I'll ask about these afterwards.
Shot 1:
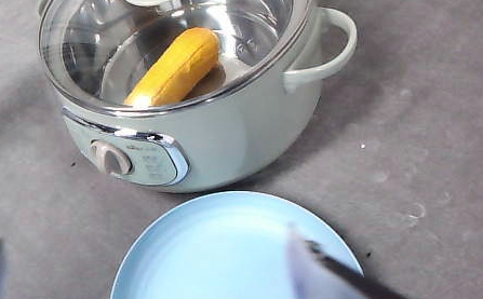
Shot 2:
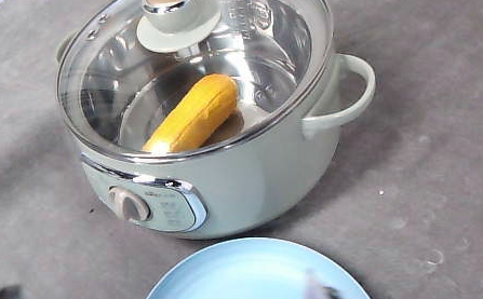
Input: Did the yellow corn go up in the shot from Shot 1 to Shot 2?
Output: no
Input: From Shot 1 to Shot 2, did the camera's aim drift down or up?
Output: up
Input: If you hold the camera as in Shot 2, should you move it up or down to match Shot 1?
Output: down
